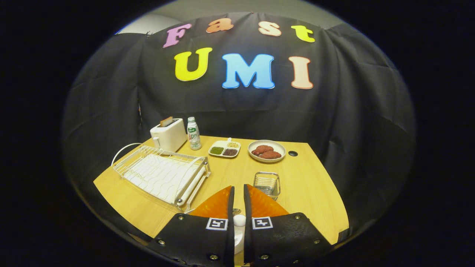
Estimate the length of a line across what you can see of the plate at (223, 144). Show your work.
Actual span ≈ 16.7 cm
Opposite edges: (212, 145), (240, 149)
Span in the image = √((240 - 212)² + (149 - 145)²) = 28 px
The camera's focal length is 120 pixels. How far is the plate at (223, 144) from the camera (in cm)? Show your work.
Depth = focal length × actual span / span in the image = 120 × 16.7 / 28 = 71.6 cm
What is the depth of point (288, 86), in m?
0.73
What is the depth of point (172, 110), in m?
0.83
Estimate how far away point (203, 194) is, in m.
0.37
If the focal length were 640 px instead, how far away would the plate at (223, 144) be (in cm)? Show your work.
Depth = focal length × actual span / span in the image = 640 × 16.7 / 28 = 381.7 cm
